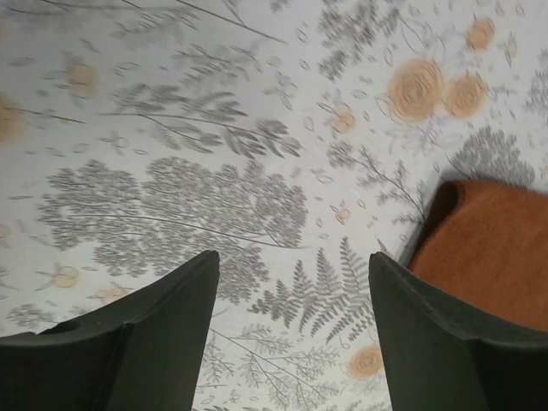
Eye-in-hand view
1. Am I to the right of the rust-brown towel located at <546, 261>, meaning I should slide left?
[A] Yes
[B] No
B
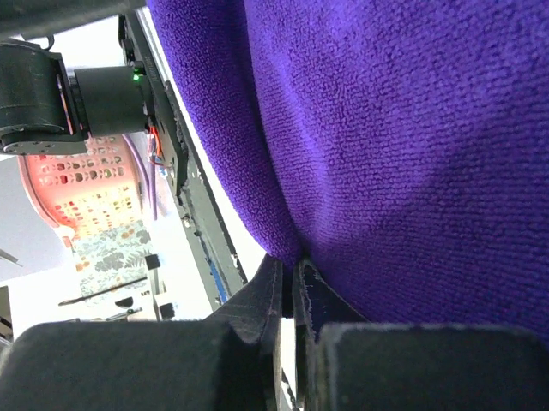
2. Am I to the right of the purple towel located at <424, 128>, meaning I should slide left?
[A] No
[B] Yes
A
